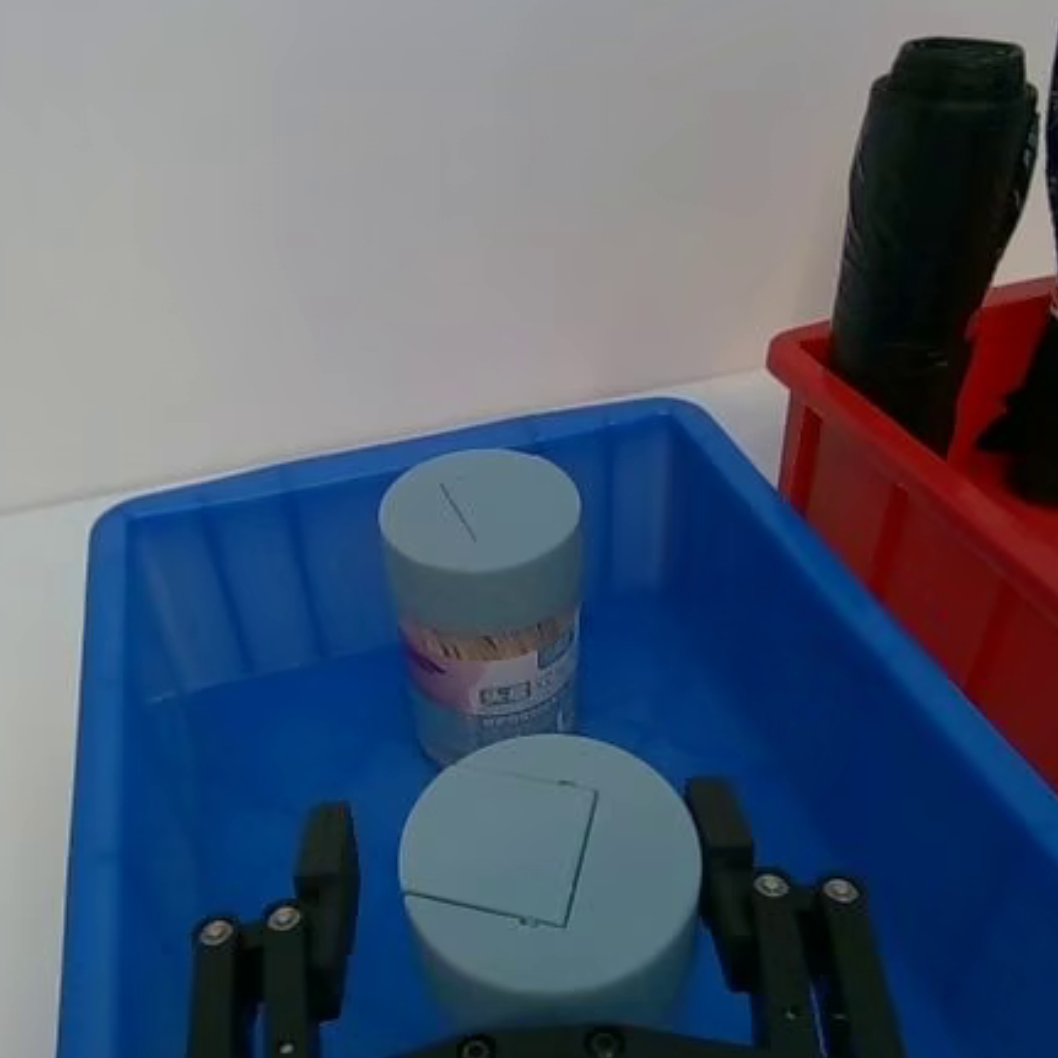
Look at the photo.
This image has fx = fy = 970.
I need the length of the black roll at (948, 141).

around 10.1 centimeters

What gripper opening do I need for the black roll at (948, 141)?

4.2 centimeters

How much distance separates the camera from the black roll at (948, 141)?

Estimated at 24.4 centimeters.

